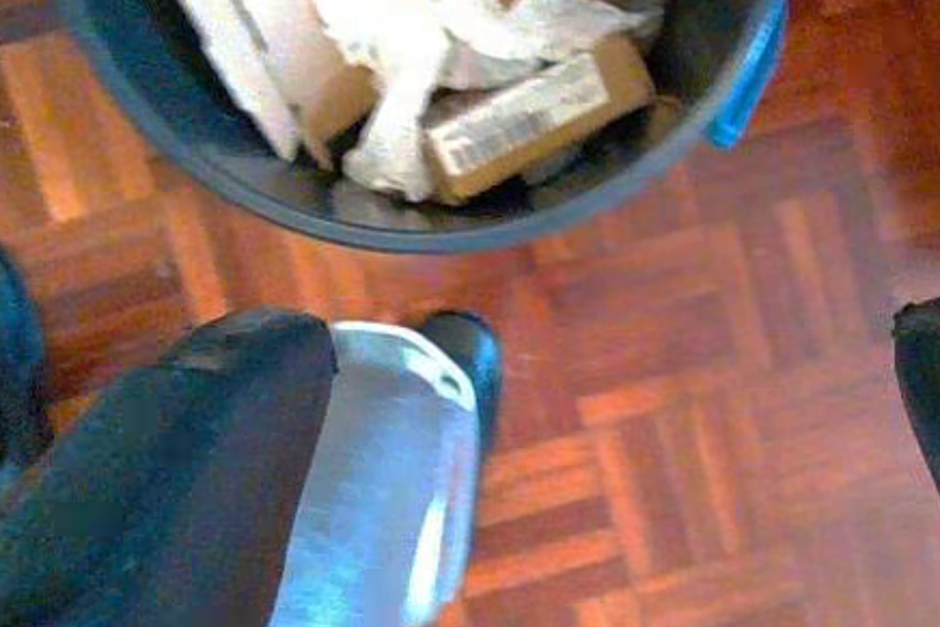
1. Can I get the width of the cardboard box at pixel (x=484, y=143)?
around 4 cm
